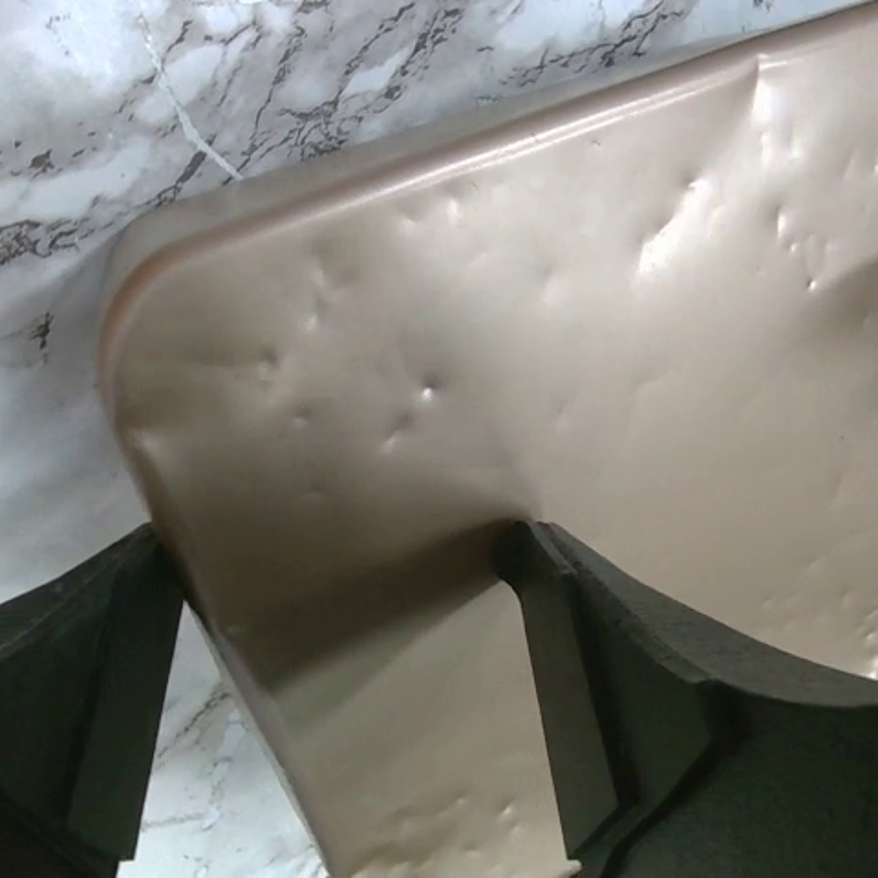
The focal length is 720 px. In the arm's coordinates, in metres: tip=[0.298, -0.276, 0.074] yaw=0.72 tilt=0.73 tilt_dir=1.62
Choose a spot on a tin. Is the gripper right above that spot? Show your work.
Tin: pixel (527, 330)
Going straight down, the gripper lands at: (354, 538)
Offset right in the image ~ 0.028 m
Offset up in the image ~ 0.044 m
Image right, in the arm's axes = (cos(yaw), sin(yaw)) = (cos(0.72), sin(0.72)) = (0.752, 0.659)
Image up, in the arm's axes = (-sin(yaw), cos(yaw)) = (-0.659, 0.752)
Move = offset right * image right + offset up * image up = 0.028 * (0.752, 0.659) + 0.044 * (-0.659, 0.752) = (-0.008, 0.052) m
New position = tip + move = (0.298, -0.276) + (-0.008, 0.052) = (0.290, -0.224) m
Distance to move = sqrt((-0.008)**2 + 0.052**2) = 0.053 m
Lined up (within 0.02 m)? 0.053 >= 0.02, so no
